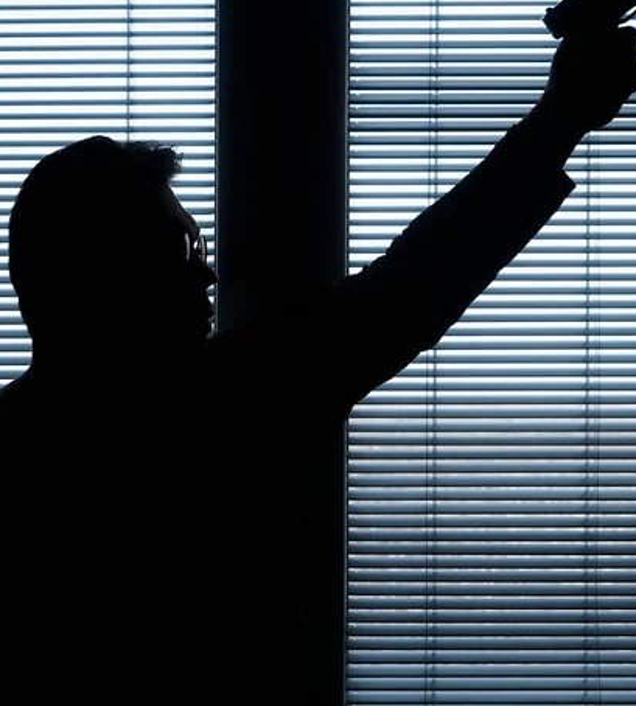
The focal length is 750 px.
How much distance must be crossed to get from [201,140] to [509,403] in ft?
2.31

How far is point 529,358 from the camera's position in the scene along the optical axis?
131 cm

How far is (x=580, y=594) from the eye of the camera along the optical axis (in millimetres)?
1315

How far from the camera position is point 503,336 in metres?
1.33

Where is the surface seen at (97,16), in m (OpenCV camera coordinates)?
(-0.39, -0.60, 1.28)

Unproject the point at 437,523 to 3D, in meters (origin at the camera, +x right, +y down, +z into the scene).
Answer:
(0.20, 0.29, 1.31)

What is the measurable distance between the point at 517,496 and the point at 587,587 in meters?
0.20

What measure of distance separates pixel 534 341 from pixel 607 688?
0.60m

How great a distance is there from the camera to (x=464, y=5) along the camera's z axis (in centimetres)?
128

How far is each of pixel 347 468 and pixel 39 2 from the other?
3.25 ft

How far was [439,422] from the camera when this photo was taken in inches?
52.2

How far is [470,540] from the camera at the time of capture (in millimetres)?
1313

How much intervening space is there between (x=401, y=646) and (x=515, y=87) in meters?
0.98

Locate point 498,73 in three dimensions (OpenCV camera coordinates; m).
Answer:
(0.31, -0.48, 1.28)

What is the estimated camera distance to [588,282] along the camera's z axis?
4.35 feet

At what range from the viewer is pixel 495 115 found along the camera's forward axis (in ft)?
4.23

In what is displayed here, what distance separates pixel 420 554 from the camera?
131cm

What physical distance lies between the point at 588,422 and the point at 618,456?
0.24 feet
